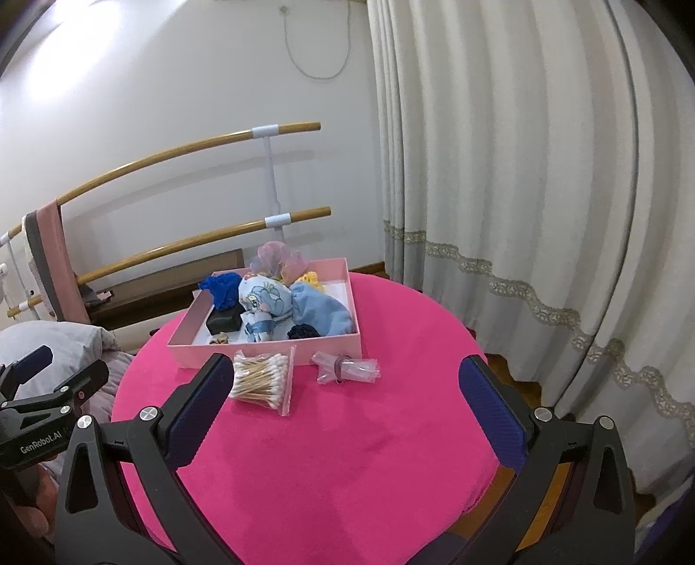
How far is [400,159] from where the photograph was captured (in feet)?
4.82

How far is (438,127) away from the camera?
1146 mm

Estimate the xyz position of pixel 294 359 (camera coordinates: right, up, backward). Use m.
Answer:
(-0.068, -0.108, -0.354)

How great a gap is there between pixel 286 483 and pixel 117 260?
6.066 ft

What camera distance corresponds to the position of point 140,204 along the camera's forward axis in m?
1.26

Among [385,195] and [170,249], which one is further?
[385,195]

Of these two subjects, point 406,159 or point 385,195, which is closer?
point 406,159

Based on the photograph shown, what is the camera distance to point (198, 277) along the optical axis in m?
1.34

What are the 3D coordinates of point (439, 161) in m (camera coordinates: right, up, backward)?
(0.494, 0.617, -1.237)

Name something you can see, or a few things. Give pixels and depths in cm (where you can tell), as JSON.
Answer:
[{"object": "round pink table", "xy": [347, 456], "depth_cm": 23.7}, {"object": "dark scrunchie", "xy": [303, 332]}, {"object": "pink box", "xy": [269, 347], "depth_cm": 34.0}, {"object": "small clear bag", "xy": [347, 370]}, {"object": "light-blue cloth", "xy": [321, 311], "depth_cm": 40.9}, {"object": "black block", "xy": [225, 321], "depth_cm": 41.5}]

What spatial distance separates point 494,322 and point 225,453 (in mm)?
1217

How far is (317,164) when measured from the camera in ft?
5.48

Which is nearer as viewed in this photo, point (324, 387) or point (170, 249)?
point (324, 387)

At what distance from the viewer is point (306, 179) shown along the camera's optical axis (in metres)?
1.69

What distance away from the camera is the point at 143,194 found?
1.24 metres

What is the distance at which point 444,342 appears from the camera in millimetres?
379

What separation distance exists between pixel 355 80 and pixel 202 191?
1245 millimetres

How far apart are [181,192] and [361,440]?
1.65m
